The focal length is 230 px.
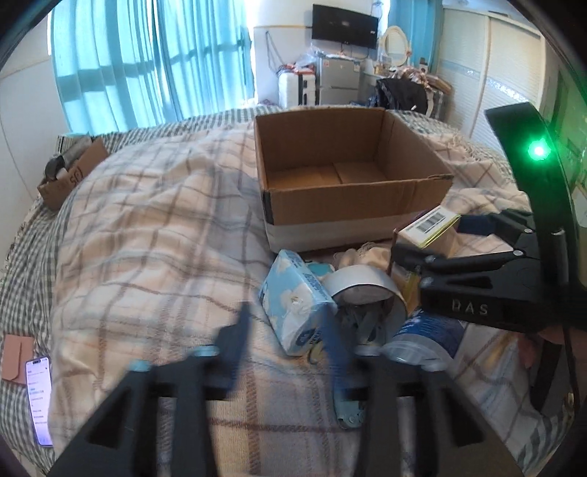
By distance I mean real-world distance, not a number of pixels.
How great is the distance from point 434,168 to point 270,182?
24.7 cm

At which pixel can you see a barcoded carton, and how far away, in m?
[429, 228], 0.156 m

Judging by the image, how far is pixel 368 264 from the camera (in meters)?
0.198

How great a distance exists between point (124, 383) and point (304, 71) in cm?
214.6

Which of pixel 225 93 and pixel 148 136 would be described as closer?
pixel 148 136

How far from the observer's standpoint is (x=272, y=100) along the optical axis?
76.94 inches

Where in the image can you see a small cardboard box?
(70,173)

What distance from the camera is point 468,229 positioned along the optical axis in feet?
0.519

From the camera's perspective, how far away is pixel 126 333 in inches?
4.41

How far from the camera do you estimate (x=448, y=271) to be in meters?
0.107

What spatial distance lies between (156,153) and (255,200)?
297mm

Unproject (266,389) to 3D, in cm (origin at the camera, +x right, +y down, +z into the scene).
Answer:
(-1.1, 8.0, 11.3)

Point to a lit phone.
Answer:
[39, 400]

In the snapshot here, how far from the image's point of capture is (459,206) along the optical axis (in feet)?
0.824

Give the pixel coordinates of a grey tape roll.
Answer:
(363, 290)

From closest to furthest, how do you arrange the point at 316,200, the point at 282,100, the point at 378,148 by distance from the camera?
1. the point at 316,200
2. the point at 378,148
3. the point at 282,100

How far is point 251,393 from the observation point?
0.351 ft

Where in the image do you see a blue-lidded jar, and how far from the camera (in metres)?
(422, 338), 0.112 metres

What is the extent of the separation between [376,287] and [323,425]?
10.9 cm

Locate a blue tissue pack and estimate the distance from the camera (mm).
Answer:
(294, 305), 154 mm

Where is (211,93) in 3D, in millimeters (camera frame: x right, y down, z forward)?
(-760, -1636, 1828)

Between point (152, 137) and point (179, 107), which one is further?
point (179, 107)

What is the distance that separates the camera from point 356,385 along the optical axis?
0.063 m
